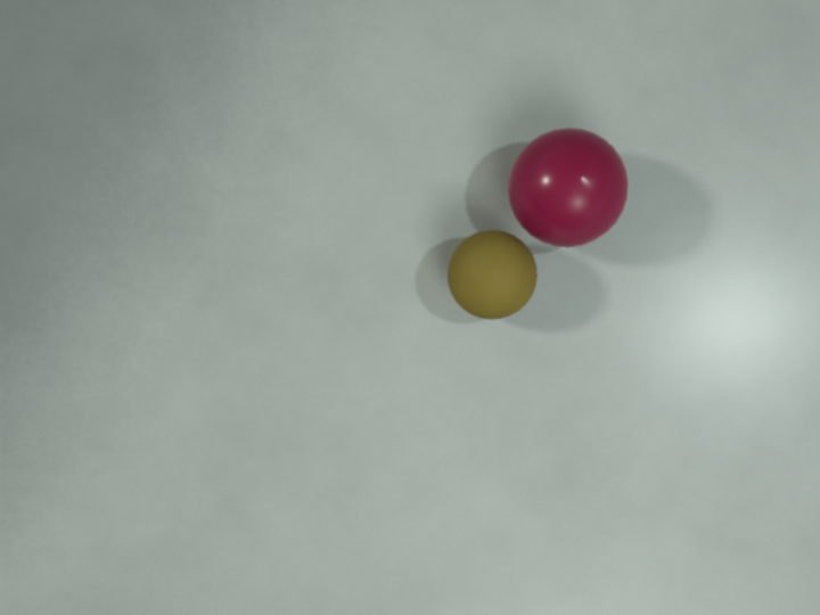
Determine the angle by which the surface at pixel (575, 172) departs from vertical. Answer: 84 degrees.
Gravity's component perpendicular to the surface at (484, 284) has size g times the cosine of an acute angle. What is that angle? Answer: 23 degrees.
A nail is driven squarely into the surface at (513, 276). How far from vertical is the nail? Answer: 23 degrees.
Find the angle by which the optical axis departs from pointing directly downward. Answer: 4 degrees.
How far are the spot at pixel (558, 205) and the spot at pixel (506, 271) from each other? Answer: 0.04 m.
